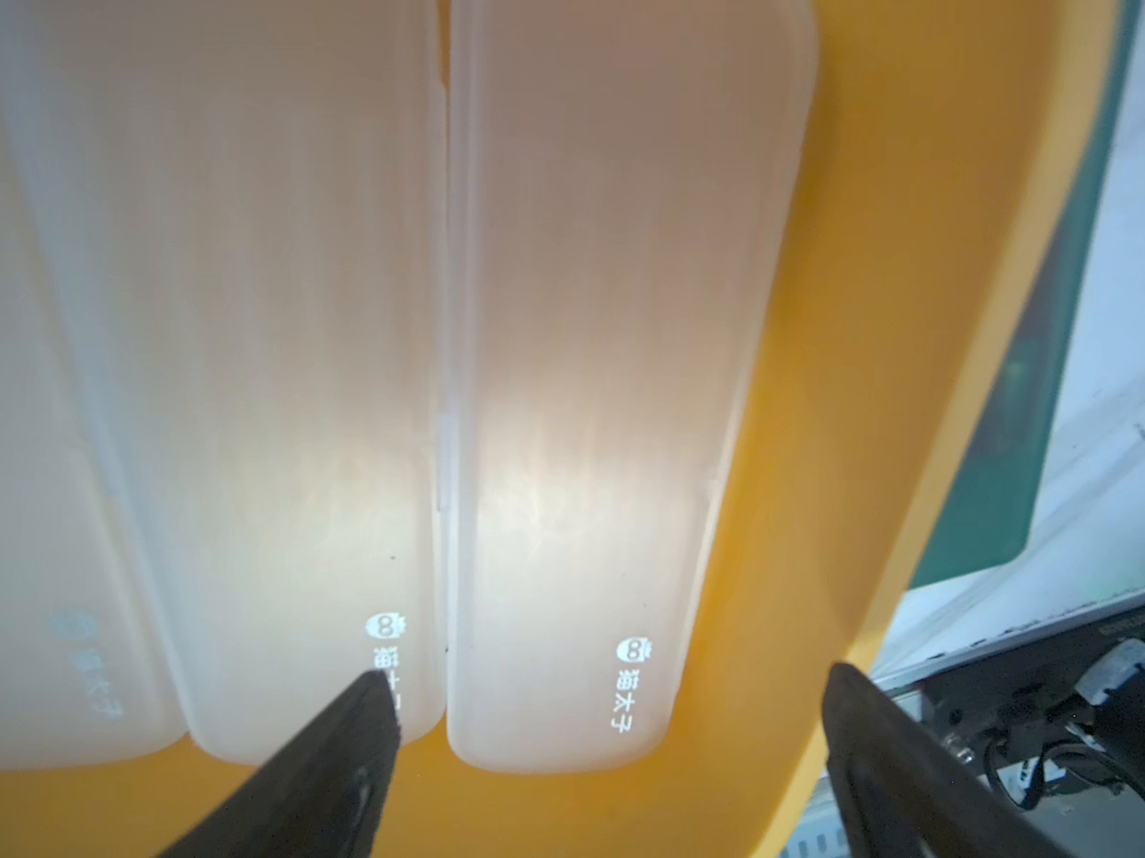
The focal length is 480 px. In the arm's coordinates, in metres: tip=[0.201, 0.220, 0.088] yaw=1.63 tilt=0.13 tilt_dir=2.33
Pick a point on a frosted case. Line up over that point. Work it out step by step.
Frosted case: pixel (628, 114)
Spot straight below the gripper: (587, 515)
Gap right in the image ≈ 0.009 m
Gap up in the image ≈ 0.102 m
Image right, in the arm's axes = (cos(yaw), sin(yaw)) = (cos(1.63), sin(1.63)) = (-0.059, 0.998)
Image up, in the arm's axes = (-sin(yaw), cos(yaw)) = (-0.998, -0.059)
Move = gap right × image right + gap up × image up = 0.009 × (-0.059, 0.998) + 0.102 × (-0.998, -0.059) = (-0.102, 0.003) m
Target = tip + move = (0.201, 0.220) + (-0.102, 0.003) = (0.099, 0.223) m
Length of the move = √((-0.102)² + 0.003²) = 0.102 m
Already lined up (within 0.02 m)? 0.102 ≥ 0.02, so no
